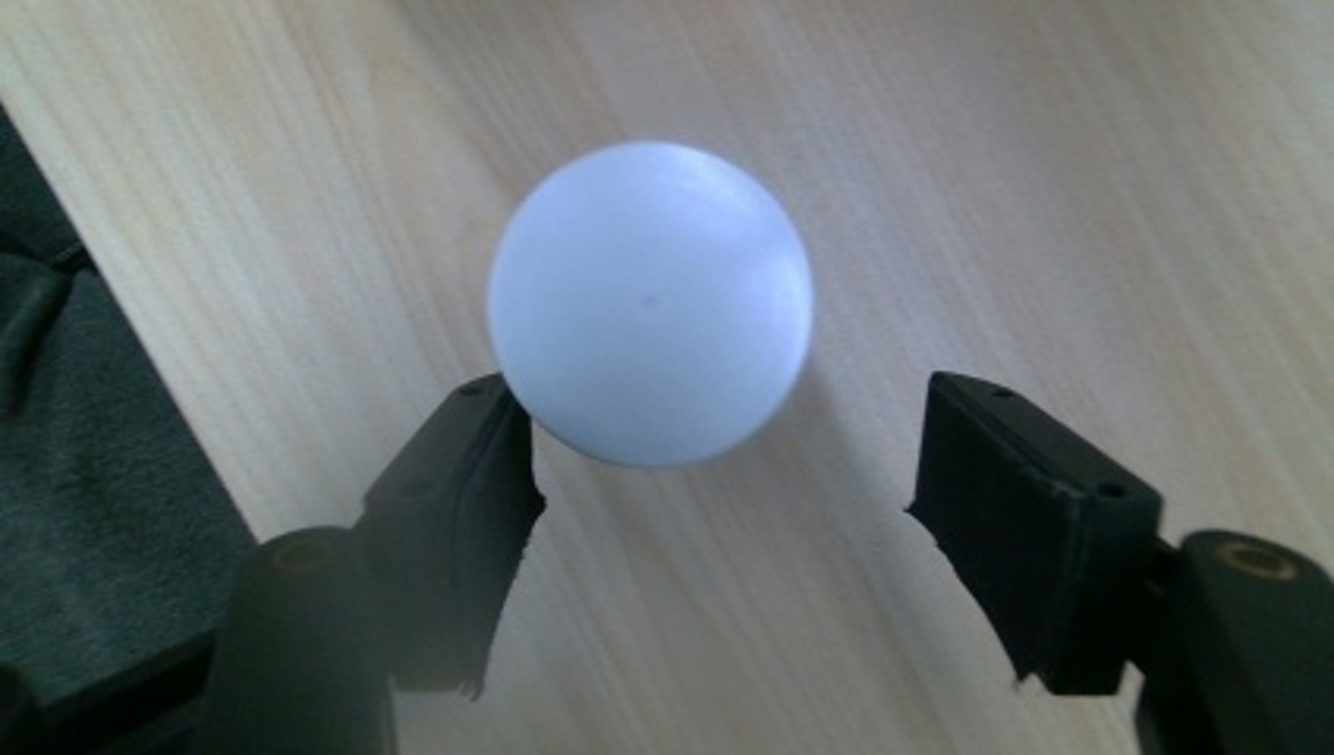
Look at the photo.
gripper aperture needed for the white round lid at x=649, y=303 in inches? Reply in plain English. I'd say 1.5 inches.
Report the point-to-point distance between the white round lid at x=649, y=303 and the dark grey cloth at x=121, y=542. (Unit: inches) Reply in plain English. Approximately 8.2 inches.
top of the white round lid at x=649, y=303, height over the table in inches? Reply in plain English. Its top is 2.3 inches up.
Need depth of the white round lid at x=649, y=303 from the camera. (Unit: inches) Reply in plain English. The depth is 3.2 inches.
